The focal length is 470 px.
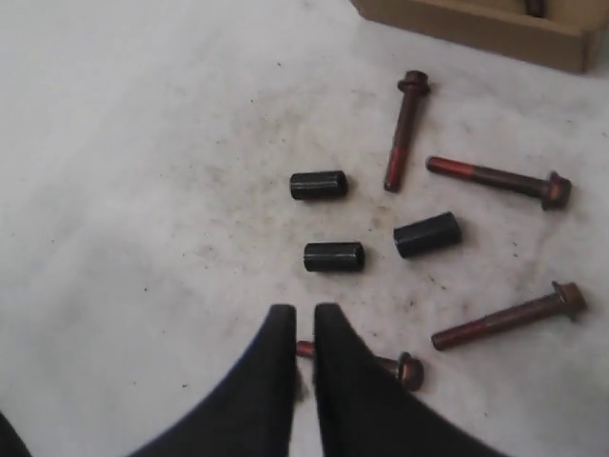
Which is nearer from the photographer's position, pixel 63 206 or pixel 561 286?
pixel 561 286

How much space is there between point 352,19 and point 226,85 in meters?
0.108

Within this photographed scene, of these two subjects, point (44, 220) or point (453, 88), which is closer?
point (453, 88)

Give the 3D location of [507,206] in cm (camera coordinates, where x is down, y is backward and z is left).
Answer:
(0.0, -25.5, -11.0)

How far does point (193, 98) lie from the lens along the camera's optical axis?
14.98 inches

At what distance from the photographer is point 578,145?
24.9cm

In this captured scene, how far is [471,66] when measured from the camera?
28.6 centimetres

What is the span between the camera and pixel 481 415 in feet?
0.770

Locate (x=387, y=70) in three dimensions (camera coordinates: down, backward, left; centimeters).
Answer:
(-9.0, -31.0, -5.4)

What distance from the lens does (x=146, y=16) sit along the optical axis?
435 millimetres

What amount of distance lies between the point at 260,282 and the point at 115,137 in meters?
0.200

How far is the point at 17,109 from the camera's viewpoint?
0.482m

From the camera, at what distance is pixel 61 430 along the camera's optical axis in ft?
1.140

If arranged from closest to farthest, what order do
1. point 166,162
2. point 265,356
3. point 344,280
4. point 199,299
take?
point 265,356 < point 344,280 < point 199,299 < point 166,162

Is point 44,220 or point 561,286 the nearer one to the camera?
point 561,286

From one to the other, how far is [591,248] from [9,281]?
445mm

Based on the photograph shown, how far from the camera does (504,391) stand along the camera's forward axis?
23.3 cm

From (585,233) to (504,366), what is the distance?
0.256 feet

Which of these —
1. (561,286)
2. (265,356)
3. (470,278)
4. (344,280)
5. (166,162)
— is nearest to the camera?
(265,356)

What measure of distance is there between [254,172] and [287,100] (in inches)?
2.29

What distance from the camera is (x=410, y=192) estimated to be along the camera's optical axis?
28.1 cm

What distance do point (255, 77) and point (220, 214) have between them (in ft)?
0.359

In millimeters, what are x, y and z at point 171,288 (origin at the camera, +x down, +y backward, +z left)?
(59, -339, 97)
